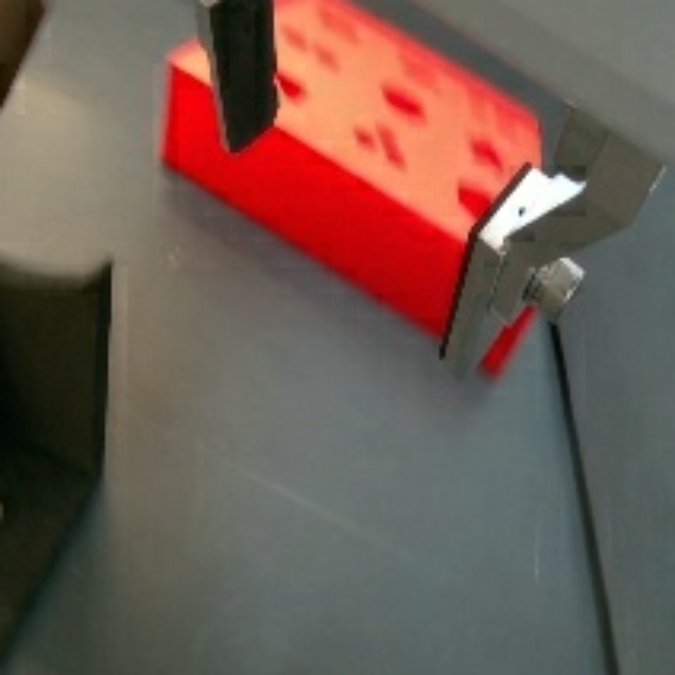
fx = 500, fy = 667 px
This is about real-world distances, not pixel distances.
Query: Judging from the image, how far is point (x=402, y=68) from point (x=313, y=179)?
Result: ~0.168 metres
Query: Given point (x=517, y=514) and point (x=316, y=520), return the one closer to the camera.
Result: That would be point (x=316, y=520).
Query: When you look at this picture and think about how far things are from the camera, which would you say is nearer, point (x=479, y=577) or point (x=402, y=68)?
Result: That would be point (x=479, y=577).
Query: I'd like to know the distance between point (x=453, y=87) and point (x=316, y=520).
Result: My estimate is 0.320 metres.
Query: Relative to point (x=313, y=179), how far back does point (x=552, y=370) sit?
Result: The gap is 0.042 metres.
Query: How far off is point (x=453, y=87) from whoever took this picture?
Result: Approximately 0.416 metres.
